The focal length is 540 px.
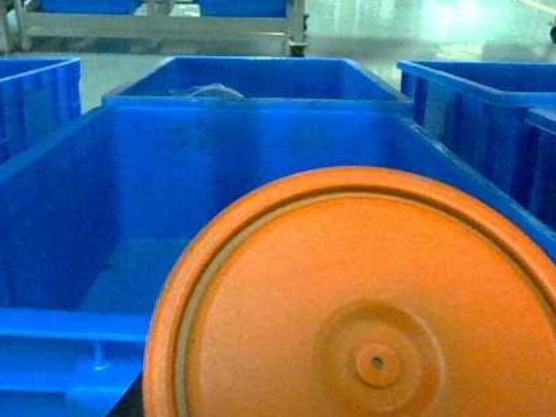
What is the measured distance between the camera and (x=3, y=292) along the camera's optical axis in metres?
0.324

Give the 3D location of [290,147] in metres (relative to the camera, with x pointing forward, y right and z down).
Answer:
(0.586, 0.013, -0.065)

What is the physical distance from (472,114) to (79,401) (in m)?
0.637

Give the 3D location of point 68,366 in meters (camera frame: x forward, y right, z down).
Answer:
(0.186, -0.075, 0.057)

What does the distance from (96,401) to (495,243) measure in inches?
6.22

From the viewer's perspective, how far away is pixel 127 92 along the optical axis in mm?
649

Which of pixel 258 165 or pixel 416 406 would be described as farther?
pixel 258 165

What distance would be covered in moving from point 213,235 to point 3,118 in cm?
74.7

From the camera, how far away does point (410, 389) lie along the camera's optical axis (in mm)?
67

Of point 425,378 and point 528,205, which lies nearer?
point 425,378

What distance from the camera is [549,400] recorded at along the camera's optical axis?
0.065m

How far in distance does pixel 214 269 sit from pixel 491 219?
0.034 m

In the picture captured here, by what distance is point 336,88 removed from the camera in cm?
102.5

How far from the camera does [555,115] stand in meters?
0.570

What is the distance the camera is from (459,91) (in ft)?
2.391

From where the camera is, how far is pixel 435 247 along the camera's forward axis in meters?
0.065

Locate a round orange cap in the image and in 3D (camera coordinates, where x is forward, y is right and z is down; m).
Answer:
(378, 357), at (0.066, 0.012, 0.018)

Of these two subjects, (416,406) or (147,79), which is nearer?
(416,406)
